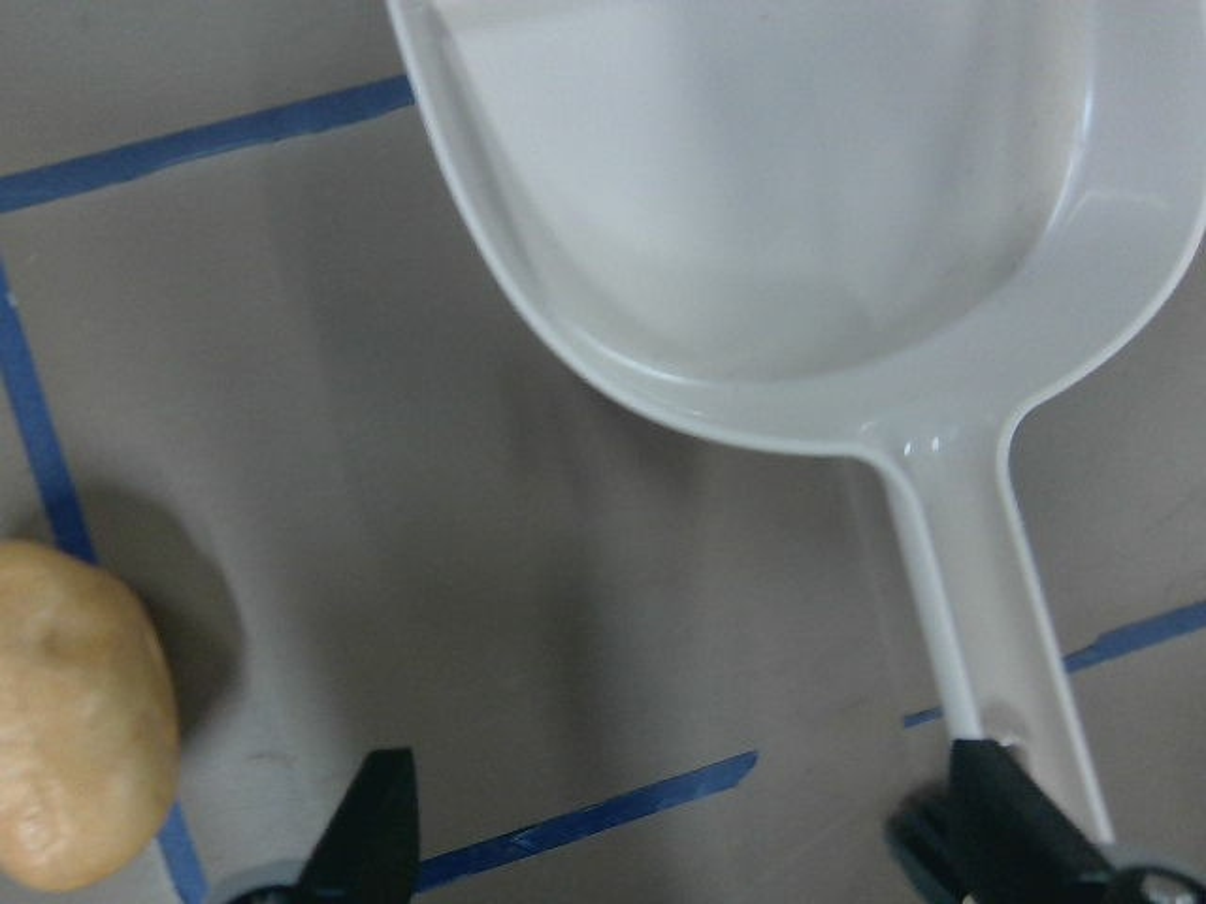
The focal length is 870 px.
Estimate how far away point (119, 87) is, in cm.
25.4
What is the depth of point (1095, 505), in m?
0.30
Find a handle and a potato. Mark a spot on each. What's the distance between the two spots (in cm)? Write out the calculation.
Handle: pixel (986, 622), depth ≈ 22.7 cm
Potato: pixel (89, 735), depth ≈ 21.9 cm
Difference in the image plane ≈ 23.0 cm
Depth difference = 22.7 − 21.9 = 0.8 cm
Total distance = √(difference in the image plane² + depth difference²) = √(23.0² + 0.8²) = 23.0 cm
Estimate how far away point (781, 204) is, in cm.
27.7
